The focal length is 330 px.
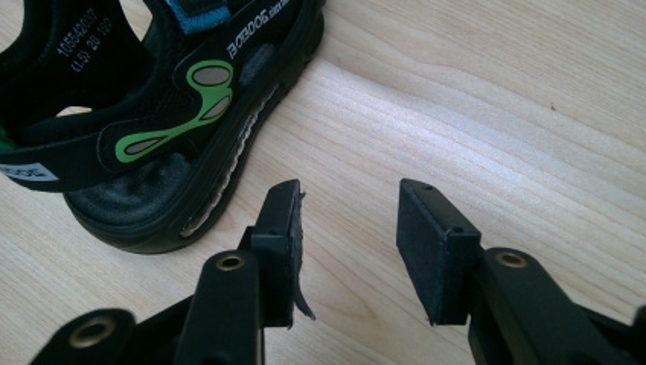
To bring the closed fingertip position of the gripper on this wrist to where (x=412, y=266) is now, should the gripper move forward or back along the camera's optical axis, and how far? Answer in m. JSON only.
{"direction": "back", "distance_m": 0.022}

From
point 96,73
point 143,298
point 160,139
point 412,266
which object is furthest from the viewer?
point 143,298

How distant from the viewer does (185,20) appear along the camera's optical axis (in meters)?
0.10

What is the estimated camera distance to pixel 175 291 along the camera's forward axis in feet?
0.53

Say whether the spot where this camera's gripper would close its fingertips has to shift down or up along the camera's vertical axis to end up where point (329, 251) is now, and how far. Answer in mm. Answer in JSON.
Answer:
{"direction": "down", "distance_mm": 27}

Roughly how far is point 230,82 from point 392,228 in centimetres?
9.7

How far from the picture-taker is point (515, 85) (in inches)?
6.58

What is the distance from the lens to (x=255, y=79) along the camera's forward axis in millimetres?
150

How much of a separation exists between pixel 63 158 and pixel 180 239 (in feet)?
0.21

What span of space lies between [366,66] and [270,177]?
7.8 centimetres

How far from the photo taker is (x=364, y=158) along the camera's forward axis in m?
0.17

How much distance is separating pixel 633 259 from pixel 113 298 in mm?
243

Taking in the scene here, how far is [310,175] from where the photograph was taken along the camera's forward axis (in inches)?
6.56

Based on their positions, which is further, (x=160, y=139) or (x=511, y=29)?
(x=511, y=29)

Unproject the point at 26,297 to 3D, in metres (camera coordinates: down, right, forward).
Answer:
(0.058, -0.149, 0.166)

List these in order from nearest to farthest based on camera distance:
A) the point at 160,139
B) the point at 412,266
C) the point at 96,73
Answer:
the point at 412,266 → the point at 160,139 → the point at 96,73

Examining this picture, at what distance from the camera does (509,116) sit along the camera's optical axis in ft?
0.54

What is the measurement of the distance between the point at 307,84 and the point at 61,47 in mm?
104

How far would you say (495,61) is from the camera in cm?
17.1

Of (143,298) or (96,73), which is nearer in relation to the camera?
(96,73)

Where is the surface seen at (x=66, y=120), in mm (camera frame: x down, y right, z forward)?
(-17, -72, 93)

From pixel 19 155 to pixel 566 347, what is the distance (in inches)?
5.10

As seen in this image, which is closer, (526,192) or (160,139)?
(160,139)

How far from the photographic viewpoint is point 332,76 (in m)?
0.18

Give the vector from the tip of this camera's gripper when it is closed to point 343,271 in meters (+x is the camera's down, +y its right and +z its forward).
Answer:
(0.036, 0.001, 0.044)

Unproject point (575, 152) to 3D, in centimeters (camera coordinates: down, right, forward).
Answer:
(-1.4, 12.2, 15.8)

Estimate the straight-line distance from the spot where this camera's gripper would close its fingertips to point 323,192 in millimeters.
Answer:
53
